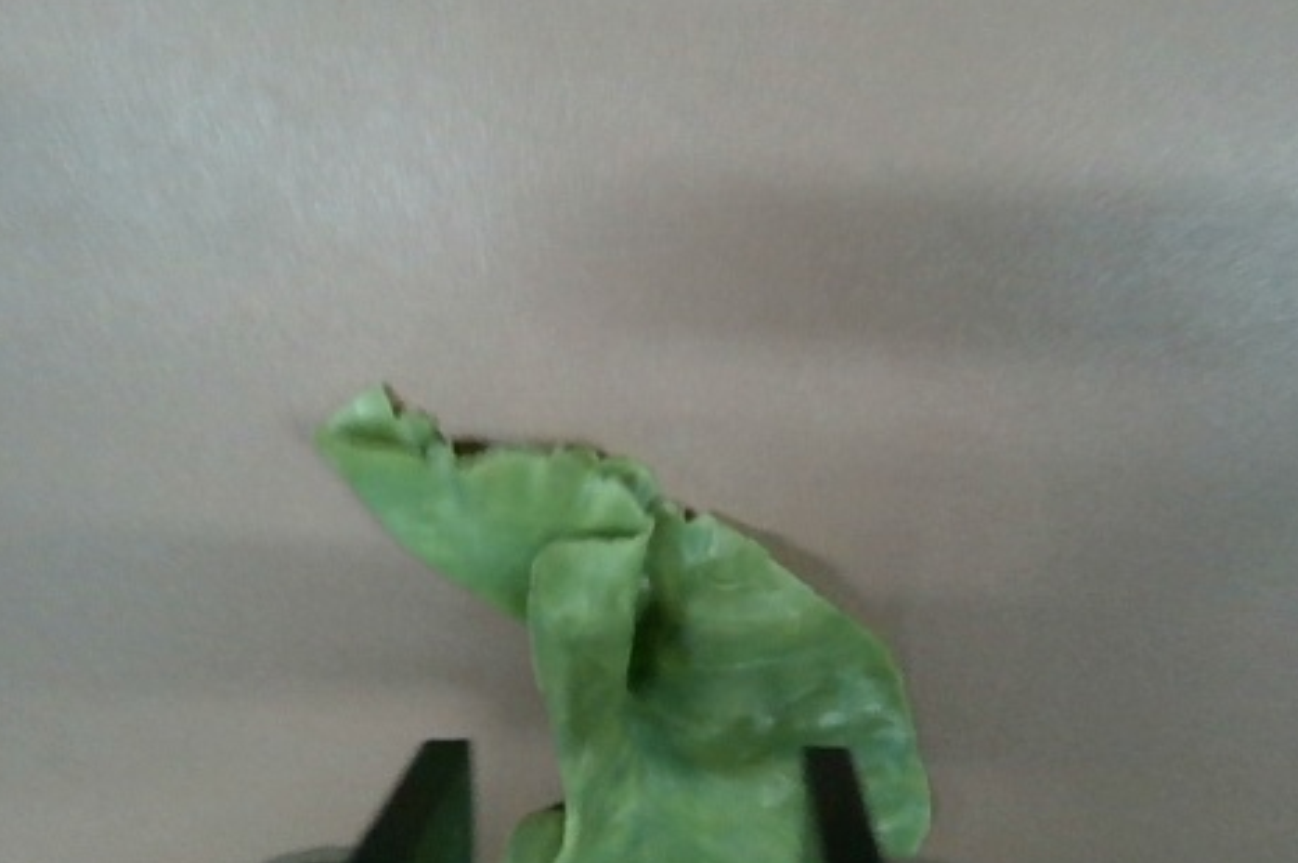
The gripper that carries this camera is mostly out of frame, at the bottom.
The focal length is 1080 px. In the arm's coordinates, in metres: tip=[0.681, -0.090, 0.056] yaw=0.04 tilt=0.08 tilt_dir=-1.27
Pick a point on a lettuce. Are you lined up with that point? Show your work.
Lettuce: pixel (689, 663)
Where the gripper would land: (644, 704)
Error right in the image ≈ 0.009 m
Error up in the image ≈ 0.009 m
Image right, in the arm's axes = (cos(yaw), sin(yaw)) = (cos(0.04), sin(0.04)) = (0.999, 0.040)
Image up, in the arm's axes = (-sin(yaw), cos(yaw)) = (-0.040, 0.999)
Move = error right × image right + error up × image up = 0.009 × (0.999, 0.040) + 0.009 × (-0.040, 0.999) = (0.009, 0.009) m
Goal = tip + move = (0.681, -0.090) + (0.009, 0.009) = (0.690, -0.081) m
Length of the move = √(0.009² + 0.009²) = 0.013 m
Lined up (within 0.02 m)? 0.013 < 0.02, so yes
